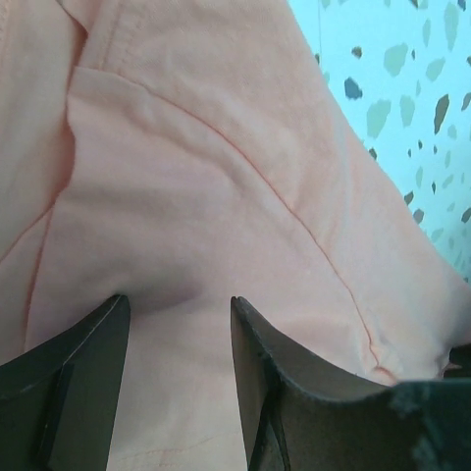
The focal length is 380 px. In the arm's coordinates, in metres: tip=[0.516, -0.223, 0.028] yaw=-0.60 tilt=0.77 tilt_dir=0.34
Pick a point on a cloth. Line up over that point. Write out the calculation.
Cloth: pixel (158, 152)
Going straight down, the gripper lands at: (157, 286)
Gap right in the image ~ 0.002 m
Gap up in the image ~ 0.056 m
Image right, in the arm's axes = (cos(yaw), sin(yaw)) = (cos(-0.60), sin(-0.60)) = (0.825, -0.565)
Image up, in the arm's axes = (-sin(yaw), cos(yaw)) = (0.565, 0.825)
Move = gap right * image right + gap up * image up = 0.002 * (0.825, -0.565) + 0.056 * (0.565, 0.825) = (0.033, 0.045) m
New position = tip + move = (0.516, -0.223) + (0.033, 0.045) = (0.549, -0.178) m
Distance to move = sqrt(0.033**2 + 0.045**2) = 0.056 m
Lined up before moving (within 0.02 m)? 0.056 >= 0.02, so no
